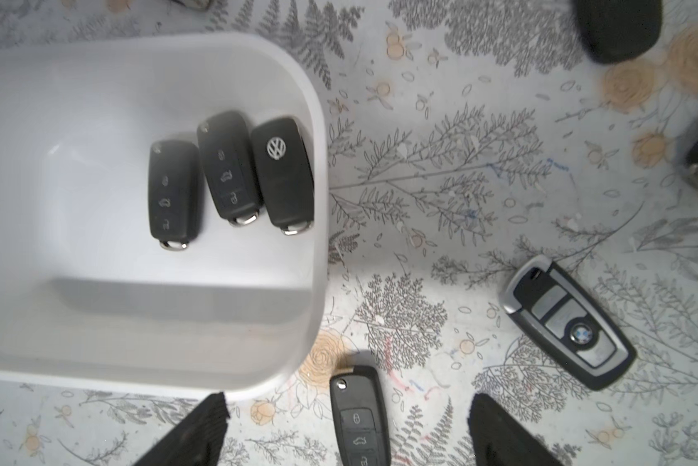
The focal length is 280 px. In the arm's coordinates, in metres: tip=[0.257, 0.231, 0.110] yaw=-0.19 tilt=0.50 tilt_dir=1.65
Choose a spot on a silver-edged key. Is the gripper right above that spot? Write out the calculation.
Silver-edged key: at (568, 322)
Going straight down, the gripper lands at: (369, 331)
Error right in the image: about 0.116 m
Error up in the image: about 0.013 m
Image right, in the arm's axes = (cos(yaw), sin(yaw)) = (cos(-0.19), sin(-0.19)) = (0.982, -0.189)
Image up, in the arm's axes = (-sin(yaw), cos(yaw)) = (0.189, 0.982)
Move = error right * image right + error up * image up = 0.116 * (0.982, -0.189) + 0.013 * (0.189, 0.982) = (0.116, -0.009) m
Target = tip + move = (0.257, 0.231) + (0.116, -0.009) = (0.373, 0.222) m
Distance to move = sqrt(0.116^2 + (-0.009)^2) = 0.116 m
Lined up (within 0.02 m)? 0.116 >= 0.02, so no
